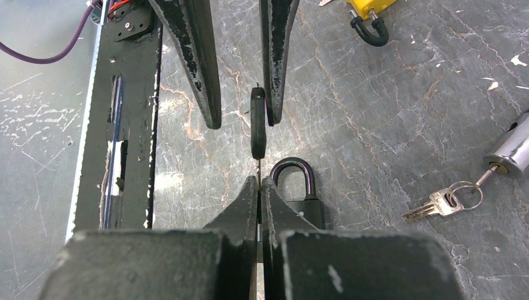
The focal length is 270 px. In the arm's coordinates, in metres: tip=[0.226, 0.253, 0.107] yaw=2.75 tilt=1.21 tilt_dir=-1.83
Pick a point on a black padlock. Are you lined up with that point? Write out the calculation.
Black padlock: at (307, 207)
Going straight down, the gripper lands at: (300, 201)
Offset right in the image ≈ 0.011 m
Offset up in the image ≈ -0.008 m
Image right, in the arm's axes = (cos(yaw), sin(yaw)) = (cos(2.75), sin(2.75)) = (-0.924, 0.382)
Image up, in the arm's axes = (-sin(yaw), cos(yaw)) = (-0.382, -0.924)
Move = offset right · image right + offset up · image up = 0.011 · (-0.924, 0.382) + (-0.008) · (-0.382, -0.924) = (-0.007, 0.012) m
New position = tip + move = (0.226, 0.253) + (-0.007, 0.012) = (0.219, 0.265) m
Distance to move = √((-0.007)² + 0.012²) = 0.014 m
Lined up (within 0.02 m)? 0.014 < 0.02, so yes
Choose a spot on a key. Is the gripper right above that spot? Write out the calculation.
Key: at (438, 206)
Going straight down, the gripper lands at: (300, 201)
Offset right in the image ≈ 0.105 m
Offset up in the image ≈ -0.010 m
Image right, in the arm's axes = (cos(yaw), sin(yaw)) = (cos(2.75), sin(2.75)) = (-0.924, 0.382)
Image up, in the arm's axes = (-sin(yaw), cos(yaw)) = (-0.382, -0.924)
Move = offset right · image right + offset up · image up = 0.105 · (-0.924, 0.382) + (-0.010) · (-0.382, -0.924) = (-0.093, 0.049) m
New position = tip + move = (0.226, 0.253) + (-0.093, 0.049) = (0.133, 0.302) m
Distance to move = √((-0.093)² + 0.049²) = 0.105 m
Lined up (within 0.02 m)? 0.105 ≥ 0.02, so no
